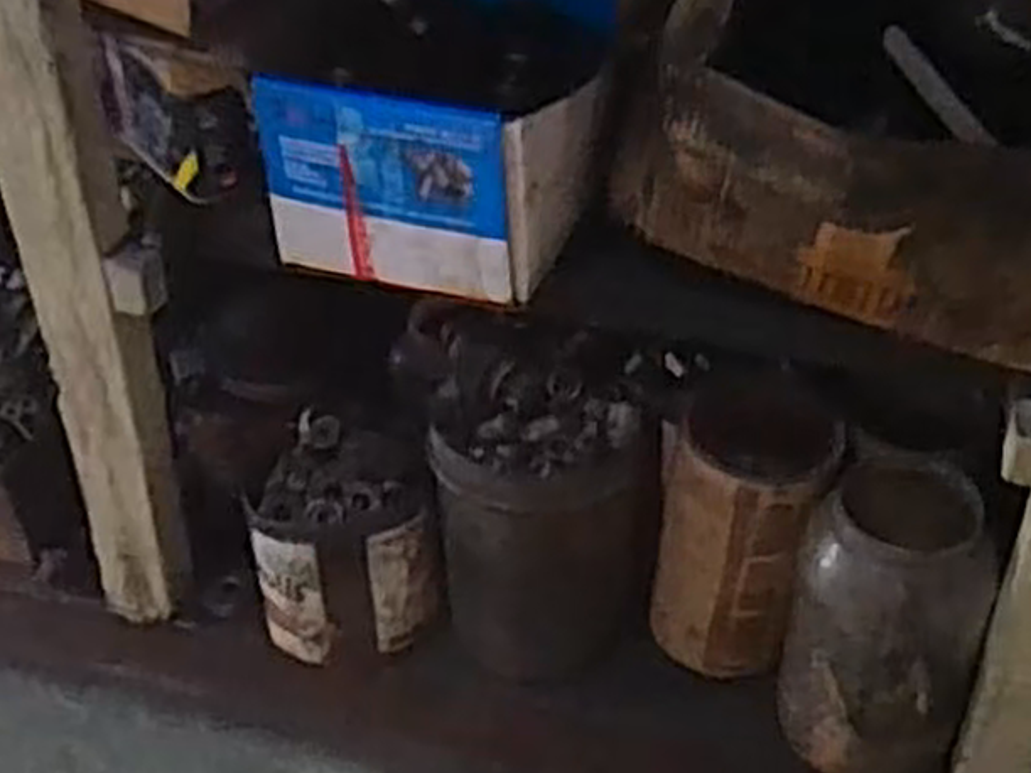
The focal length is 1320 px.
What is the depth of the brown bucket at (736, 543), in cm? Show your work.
Endpoints: (777, 368), (681, 665)
Physical size ≈ 25.3 cm
Size in pixels = sqrt((777 - 681)^2 + (665 - 368)^2) = 312 px
Distance = focal length * physical size / size in pixels = 1320 * 25.3 / 312 = 107.0 cm
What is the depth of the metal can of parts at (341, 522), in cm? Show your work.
Endpoints: (327, 411), (327, 666)
Physical size ≈ 20.9 cm
Size in pixels = 666 - 411 = 255 px
Distance = focal length * physical size / size in pixels = 1320 * 20.9 / 255 = 108.2 cm
